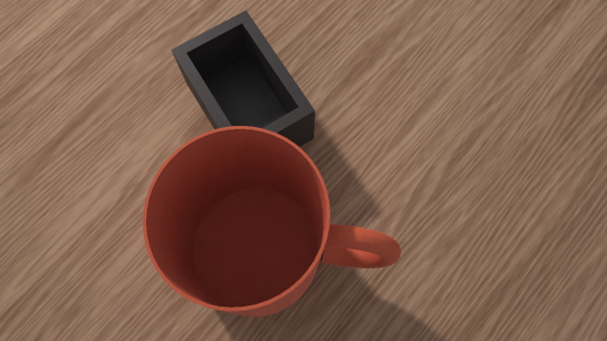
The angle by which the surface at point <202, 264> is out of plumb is 90 deg.
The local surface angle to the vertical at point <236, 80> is 90 deg.
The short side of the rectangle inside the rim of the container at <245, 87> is 3.6 centimetres.
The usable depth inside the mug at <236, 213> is 9.3 centimetres.
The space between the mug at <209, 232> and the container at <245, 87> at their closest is 0.5 centimetres.
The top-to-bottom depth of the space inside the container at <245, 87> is 3.9 centimetres.
